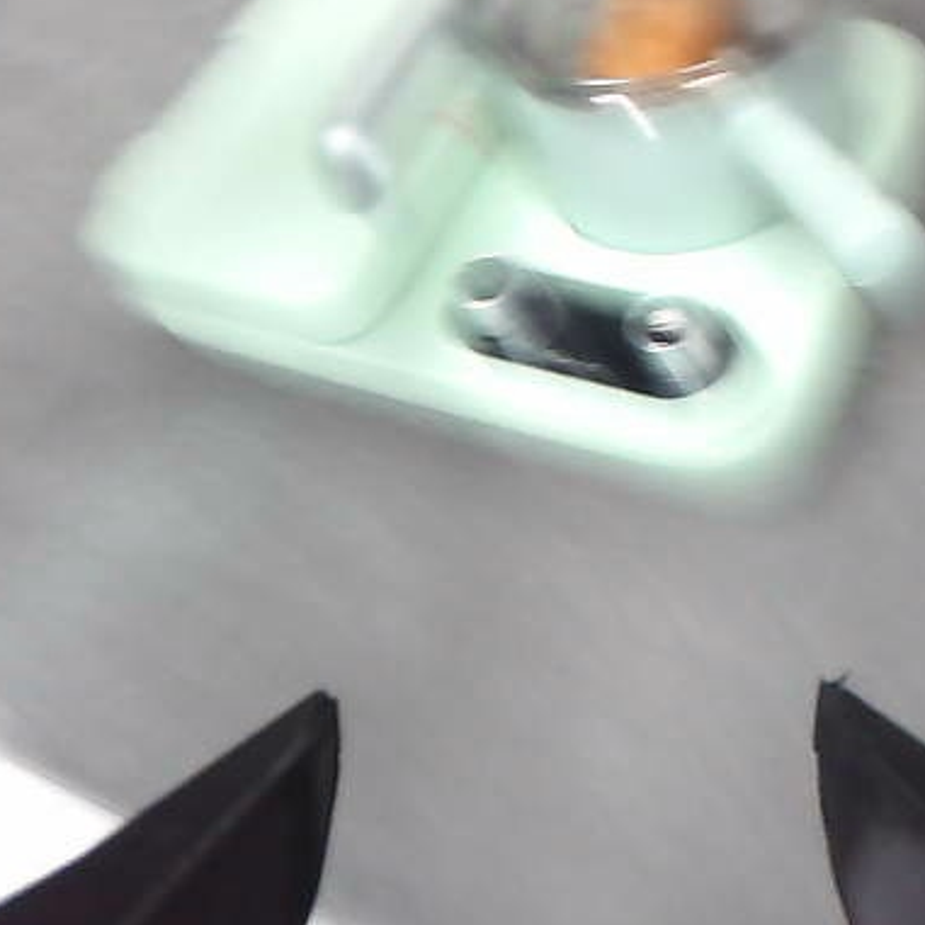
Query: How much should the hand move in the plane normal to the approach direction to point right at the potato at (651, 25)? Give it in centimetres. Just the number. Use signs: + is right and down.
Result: (3.3, -7.6)
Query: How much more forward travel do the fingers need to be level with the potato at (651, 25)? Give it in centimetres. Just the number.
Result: 38.1
